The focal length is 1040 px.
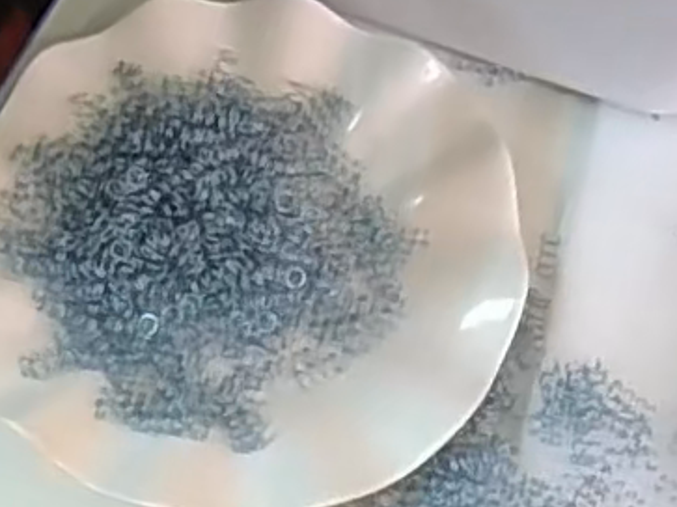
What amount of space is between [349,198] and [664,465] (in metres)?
0.13

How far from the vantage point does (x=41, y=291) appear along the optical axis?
0.33 m

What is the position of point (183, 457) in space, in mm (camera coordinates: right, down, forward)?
(-47, 62, 312)

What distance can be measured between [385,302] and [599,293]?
0.240 feet

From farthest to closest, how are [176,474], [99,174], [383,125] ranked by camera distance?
[383,125]
[99,174]
[176,474]

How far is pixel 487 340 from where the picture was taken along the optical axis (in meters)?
0.34

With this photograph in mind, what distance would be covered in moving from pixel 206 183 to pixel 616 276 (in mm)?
143

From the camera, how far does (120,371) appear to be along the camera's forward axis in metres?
0.32

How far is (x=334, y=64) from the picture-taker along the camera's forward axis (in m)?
0.38

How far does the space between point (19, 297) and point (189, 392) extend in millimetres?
63

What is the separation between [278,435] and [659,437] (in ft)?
0.39

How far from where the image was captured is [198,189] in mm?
338

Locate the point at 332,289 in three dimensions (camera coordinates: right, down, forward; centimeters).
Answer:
(-0.2, 1.2, 34.5)

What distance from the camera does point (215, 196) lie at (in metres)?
0.34

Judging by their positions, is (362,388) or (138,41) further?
(138,41)

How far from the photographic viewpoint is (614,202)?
37.9cm

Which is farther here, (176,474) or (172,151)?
(172,151)

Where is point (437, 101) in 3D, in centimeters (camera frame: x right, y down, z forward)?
(3.4, -5.4, 37.2)

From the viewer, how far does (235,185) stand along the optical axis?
343 mm

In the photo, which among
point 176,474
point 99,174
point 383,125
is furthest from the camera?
point 383,125

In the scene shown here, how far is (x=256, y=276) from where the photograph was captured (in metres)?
0.34

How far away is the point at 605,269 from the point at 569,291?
0.01 m

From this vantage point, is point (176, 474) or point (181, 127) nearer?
point (176, 474)
